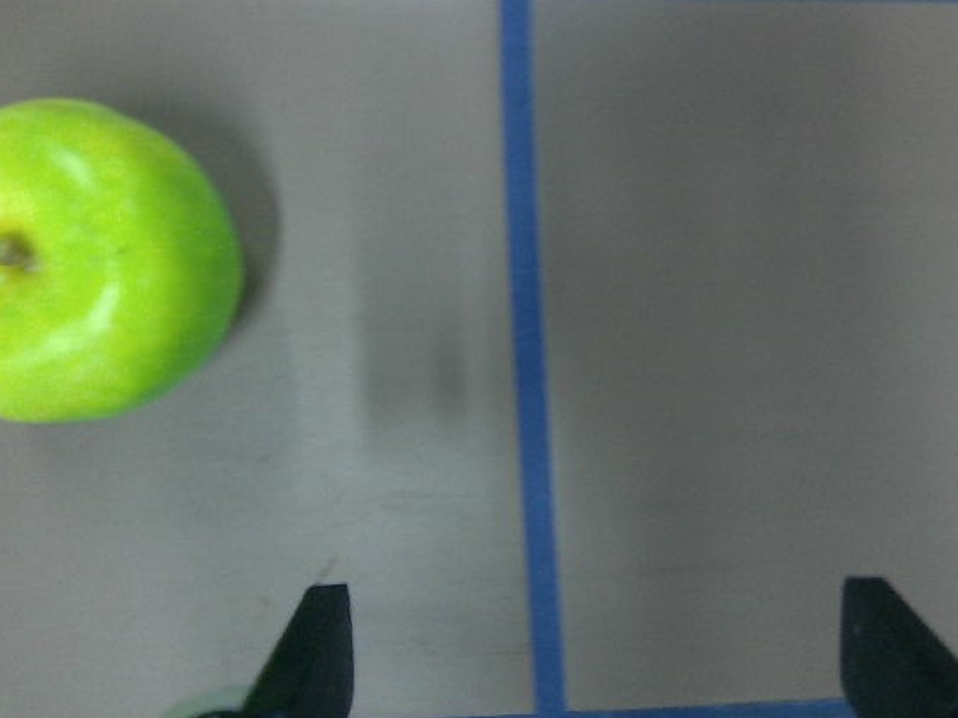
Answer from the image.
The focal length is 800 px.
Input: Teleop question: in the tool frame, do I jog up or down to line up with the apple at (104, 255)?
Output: Up.
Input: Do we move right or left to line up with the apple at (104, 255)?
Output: Left.
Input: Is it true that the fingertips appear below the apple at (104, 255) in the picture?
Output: Yes.
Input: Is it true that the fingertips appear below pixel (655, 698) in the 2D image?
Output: No.
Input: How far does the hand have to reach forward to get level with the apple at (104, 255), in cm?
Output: About 3.7 cm.
